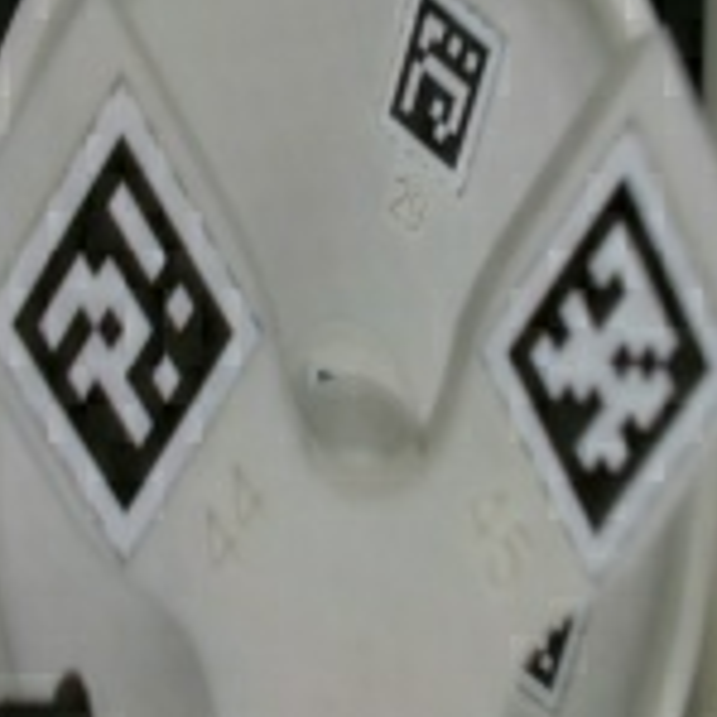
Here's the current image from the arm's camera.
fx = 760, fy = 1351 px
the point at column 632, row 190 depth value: 0.099 metres
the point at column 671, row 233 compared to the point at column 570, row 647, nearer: the point at column 671, row 233
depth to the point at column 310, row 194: 0.206 metres
